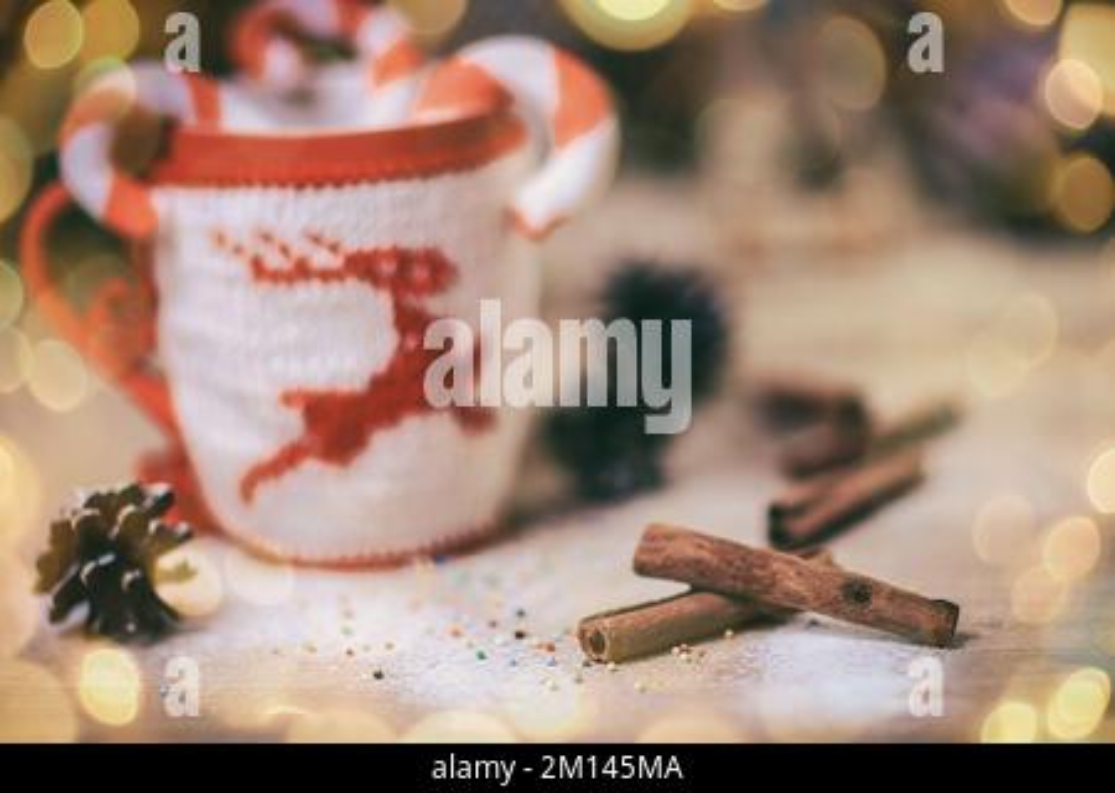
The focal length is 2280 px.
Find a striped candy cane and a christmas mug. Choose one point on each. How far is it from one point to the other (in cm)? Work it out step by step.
Striped candy cane: at (546, 102), depth ~ 56.2 cm
Christmas mug: at (325, 291), depth ~ 53.3 cm
Difference across the image ~ 7.0 cm
Depth difference = 56.2 - 53.3 = 2.9 cm
Distance = sqrt(difference across the image**2 + depth difference**2) = sqrt(7.0**2 + 2.9**2) = 7.6 cm
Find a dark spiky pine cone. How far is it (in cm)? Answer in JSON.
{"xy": [112, 561], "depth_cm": 52.0}
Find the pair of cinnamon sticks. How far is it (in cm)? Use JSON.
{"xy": [752, 595], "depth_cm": 51.8}
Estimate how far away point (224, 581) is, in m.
0.551
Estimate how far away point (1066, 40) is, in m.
0.634
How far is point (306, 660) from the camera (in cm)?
51.6
